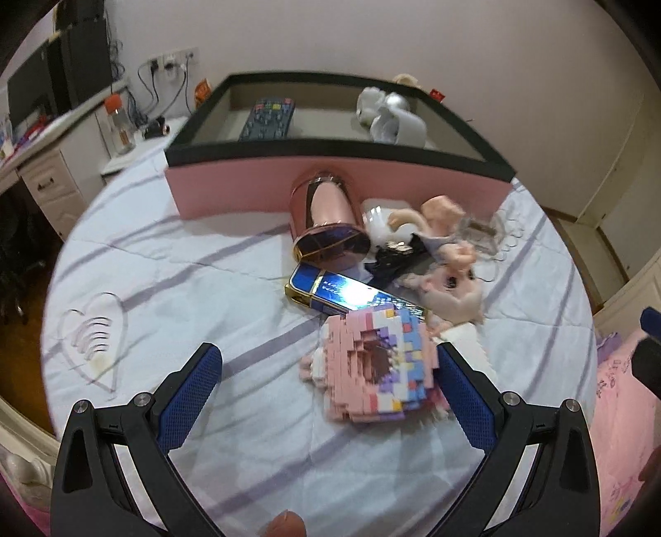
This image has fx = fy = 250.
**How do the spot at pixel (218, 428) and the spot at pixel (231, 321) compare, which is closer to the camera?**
Pretty sure it's the spot at pixel (218, 428).

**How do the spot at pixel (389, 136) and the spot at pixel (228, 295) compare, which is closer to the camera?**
Pretty sure it's the spot at pixel (228, 295).

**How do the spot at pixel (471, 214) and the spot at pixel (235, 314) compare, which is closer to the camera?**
Pretty sure it's the spot at pixel (235, 314).

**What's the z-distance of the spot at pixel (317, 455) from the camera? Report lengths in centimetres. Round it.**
The camera is 9 centimeters from the spot at pixel (317, 455).

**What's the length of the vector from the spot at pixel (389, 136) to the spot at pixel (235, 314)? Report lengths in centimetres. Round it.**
Estimated: 21 centimeters.

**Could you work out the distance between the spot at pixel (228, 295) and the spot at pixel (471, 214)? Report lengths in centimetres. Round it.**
approx 21 centimeters

